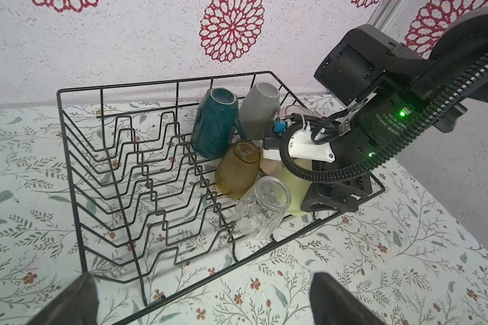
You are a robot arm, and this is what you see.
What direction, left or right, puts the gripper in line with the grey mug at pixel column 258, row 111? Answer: right
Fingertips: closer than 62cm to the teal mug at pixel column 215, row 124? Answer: Yes.
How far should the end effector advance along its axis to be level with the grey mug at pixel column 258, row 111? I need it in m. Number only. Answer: 0.411
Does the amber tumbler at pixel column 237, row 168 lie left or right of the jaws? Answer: right
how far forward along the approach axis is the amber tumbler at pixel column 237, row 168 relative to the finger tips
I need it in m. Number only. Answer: 0.277
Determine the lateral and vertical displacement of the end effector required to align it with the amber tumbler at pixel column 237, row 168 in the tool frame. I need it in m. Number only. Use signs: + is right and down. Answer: (0.043, 0.117)
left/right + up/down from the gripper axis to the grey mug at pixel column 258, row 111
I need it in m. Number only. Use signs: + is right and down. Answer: (0.098, 0.069)
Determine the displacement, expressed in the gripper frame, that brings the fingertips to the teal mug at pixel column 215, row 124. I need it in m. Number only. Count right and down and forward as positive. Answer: (0.008, 0.065, 0.333)
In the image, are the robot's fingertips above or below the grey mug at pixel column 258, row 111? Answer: Below.
